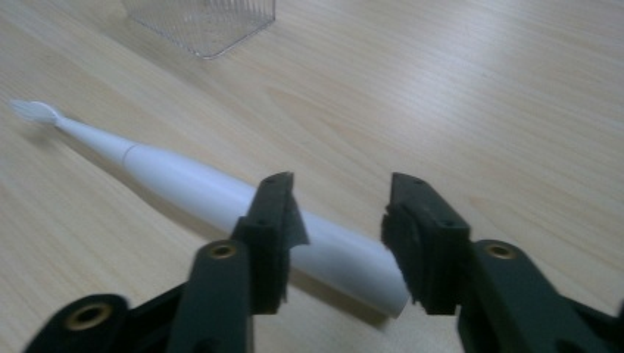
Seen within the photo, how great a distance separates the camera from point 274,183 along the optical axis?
0.308 feet

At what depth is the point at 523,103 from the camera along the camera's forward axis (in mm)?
224

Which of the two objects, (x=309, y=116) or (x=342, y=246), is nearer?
(x=342, y=246)

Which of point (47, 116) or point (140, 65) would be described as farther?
point (140, 65)

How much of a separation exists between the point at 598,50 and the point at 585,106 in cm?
8.2

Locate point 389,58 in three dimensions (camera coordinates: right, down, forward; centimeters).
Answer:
(6.0, -9.1, 24.7)

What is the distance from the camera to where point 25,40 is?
24.2cm

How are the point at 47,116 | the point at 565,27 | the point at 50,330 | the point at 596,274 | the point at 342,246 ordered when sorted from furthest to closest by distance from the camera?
the point at 565,27
the point at 47,116
the point at 596,274
the point at 342,246
the point at 50,330

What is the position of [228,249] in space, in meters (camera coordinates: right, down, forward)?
(-0.018, 0.016, 0.068)

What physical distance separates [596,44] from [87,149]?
0.396 m

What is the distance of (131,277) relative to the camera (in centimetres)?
14.6

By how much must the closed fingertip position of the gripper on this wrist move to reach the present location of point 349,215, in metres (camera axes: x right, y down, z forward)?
(0.011, 0.014, 0.056)

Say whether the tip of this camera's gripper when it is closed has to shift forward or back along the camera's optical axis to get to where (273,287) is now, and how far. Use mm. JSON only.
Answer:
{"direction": "back", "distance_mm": 41}

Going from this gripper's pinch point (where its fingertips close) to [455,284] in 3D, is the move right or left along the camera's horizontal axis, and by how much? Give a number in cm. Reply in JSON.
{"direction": "right", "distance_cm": 2.5}

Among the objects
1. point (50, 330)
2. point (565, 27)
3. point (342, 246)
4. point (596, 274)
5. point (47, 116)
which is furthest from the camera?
point (565, 27)

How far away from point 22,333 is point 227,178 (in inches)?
4.08

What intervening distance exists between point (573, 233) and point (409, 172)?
0.089 meters

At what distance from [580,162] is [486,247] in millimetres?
183

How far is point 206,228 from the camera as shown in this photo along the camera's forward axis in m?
0.161

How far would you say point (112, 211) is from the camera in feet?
0.538

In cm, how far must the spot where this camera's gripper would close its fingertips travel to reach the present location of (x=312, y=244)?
3.0

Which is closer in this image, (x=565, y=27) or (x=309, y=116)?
(x=309, y=116)

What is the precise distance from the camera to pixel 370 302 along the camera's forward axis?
0.435ft

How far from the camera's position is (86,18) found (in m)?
0.261

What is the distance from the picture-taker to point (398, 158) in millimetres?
192

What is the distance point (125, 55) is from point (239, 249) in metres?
0.234

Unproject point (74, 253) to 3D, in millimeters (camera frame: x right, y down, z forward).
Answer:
(-113, 37, 151)
